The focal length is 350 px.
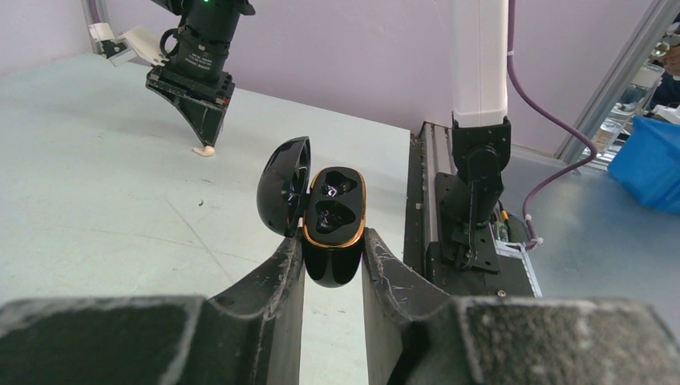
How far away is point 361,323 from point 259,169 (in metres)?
0.270

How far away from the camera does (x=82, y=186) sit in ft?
1.320

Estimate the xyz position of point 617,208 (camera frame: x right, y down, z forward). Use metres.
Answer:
(0.477, 0.026, 0.591)

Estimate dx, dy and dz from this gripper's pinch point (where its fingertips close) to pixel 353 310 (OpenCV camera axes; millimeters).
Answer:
(13, 96, 185)

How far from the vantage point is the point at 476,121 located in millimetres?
370

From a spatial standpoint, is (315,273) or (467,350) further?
(315,273)

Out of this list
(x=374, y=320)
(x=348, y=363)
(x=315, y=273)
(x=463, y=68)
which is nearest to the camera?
(x=374, y=320)

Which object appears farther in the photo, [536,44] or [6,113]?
[536,44]

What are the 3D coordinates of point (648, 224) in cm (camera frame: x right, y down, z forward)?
(50.5, 5.2, 56.3)

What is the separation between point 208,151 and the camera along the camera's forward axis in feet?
1.633

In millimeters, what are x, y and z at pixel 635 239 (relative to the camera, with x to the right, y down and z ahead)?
(450, 71, 524)

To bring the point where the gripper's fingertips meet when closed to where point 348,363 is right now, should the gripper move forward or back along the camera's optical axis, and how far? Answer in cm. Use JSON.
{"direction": "forward", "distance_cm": 14.2}

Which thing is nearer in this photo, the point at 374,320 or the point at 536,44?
the point at 374,320

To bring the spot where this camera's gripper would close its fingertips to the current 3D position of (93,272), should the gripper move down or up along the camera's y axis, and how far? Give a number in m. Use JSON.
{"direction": "down", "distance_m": 0.056}

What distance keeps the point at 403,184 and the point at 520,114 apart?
1.132 feet

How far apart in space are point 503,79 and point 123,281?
41.5 centimetres

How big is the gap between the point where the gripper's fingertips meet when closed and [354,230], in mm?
29

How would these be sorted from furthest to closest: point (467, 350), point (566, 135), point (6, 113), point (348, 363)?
point (566, 135), point (6, 113), point (348, 363), point (467, 350)

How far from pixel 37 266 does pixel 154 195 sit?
0.132m

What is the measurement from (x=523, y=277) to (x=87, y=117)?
2.147 feet

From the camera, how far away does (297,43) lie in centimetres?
69.3

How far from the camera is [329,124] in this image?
2.147 feet

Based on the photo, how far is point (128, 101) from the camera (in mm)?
586

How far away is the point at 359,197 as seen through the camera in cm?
13.5

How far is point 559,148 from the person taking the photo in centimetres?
72.3

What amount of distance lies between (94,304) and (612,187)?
2.699 ft

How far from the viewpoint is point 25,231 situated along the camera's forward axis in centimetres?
33.8
